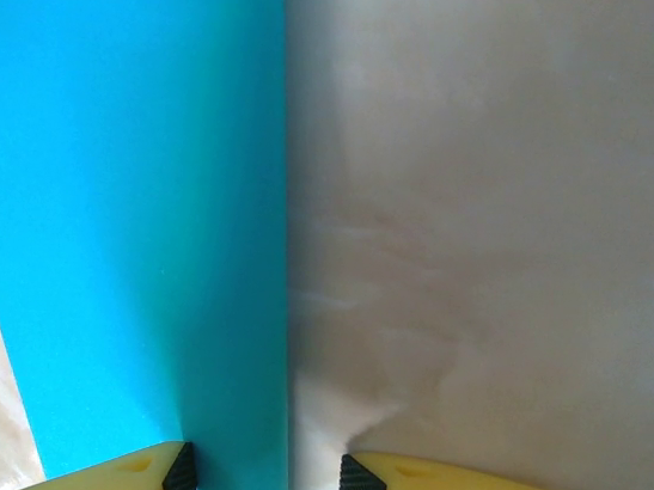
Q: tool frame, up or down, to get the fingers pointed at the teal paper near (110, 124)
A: up
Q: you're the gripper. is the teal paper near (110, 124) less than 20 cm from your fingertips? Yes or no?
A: yes
